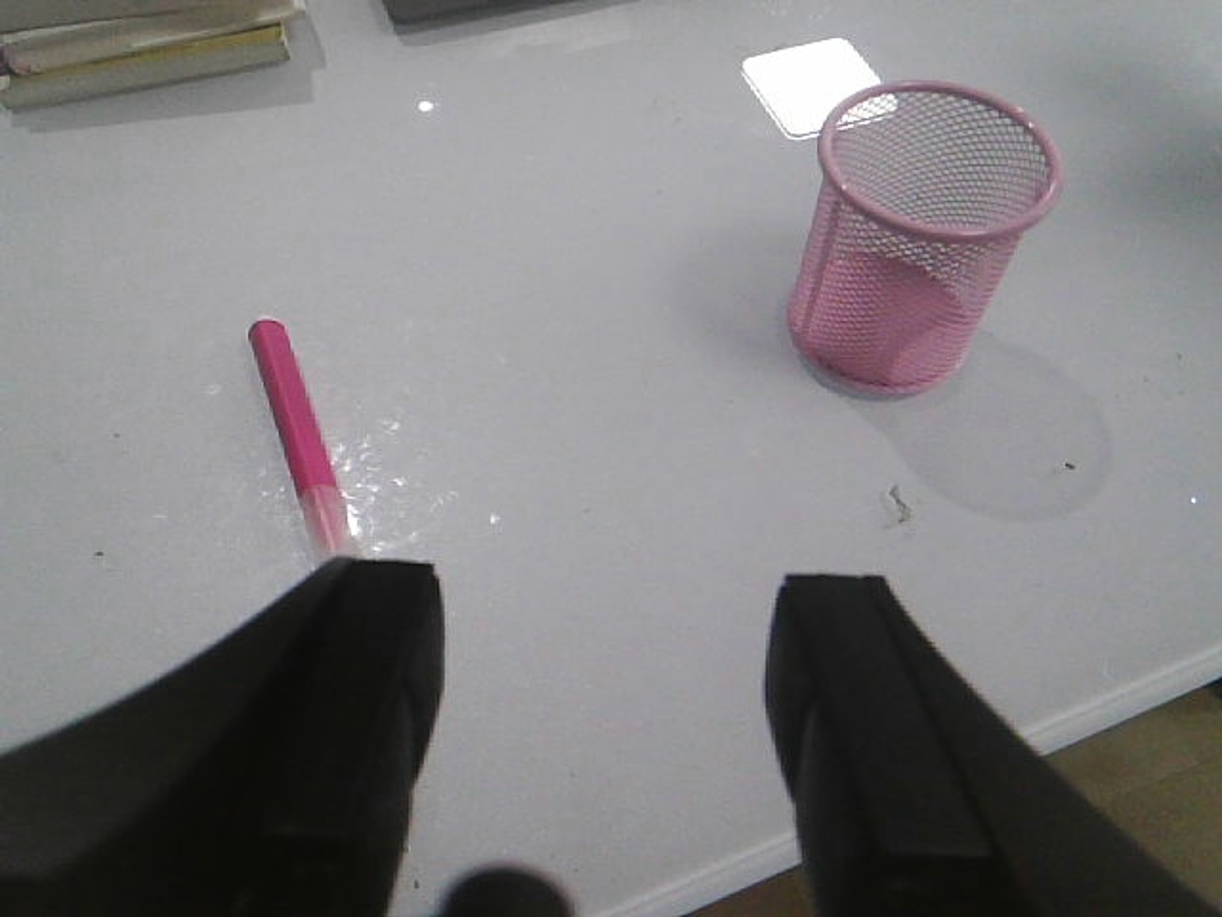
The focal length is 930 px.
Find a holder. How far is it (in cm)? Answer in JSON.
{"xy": [930, 239], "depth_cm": 33.0}
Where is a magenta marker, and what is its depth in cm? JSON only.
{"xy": [296, 430], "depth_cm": 37.5}
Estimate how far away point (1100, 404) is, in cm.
40.4
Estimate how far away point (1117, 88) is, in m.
0.530
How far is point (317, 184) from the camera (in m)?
0.481
